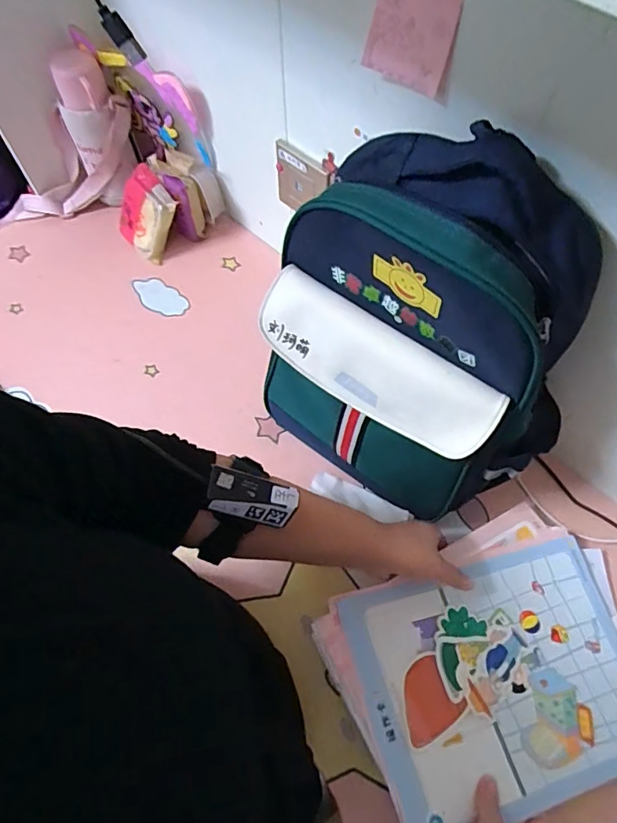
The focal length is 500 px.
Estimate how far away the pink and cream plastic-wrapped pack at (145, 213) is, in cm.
76.8
